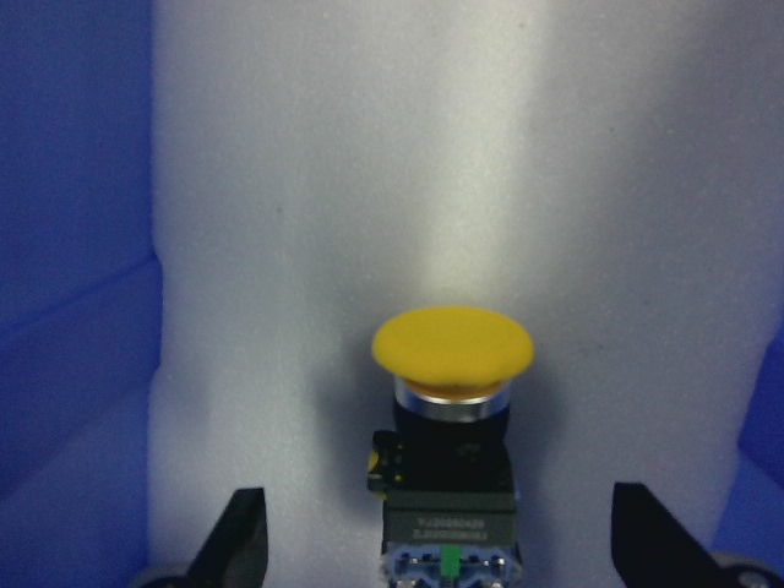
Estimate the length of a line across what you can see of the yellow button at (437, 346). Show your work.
Real size ≈ 4.0 cm
Edge pixels: (373, 346), (532, 346)
Size in pixels = 532 − 373 = 159 px
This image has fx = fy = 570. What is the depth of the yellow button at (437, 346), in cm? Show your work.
Distance = focal length × real size ÷ size in pixels = 570 × 4.0 ÷ 159 = 14.3 cm
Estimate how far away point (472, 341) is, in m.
0.141
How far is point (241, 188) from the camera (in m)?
0.152
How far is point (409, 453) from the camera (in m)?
0.144
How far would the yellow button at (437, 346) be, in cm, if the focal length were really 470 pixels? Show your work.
Distance = focal length × real size ÷ size in pixels = 470 × 4.0 ÷ 159 = 11.8 cm
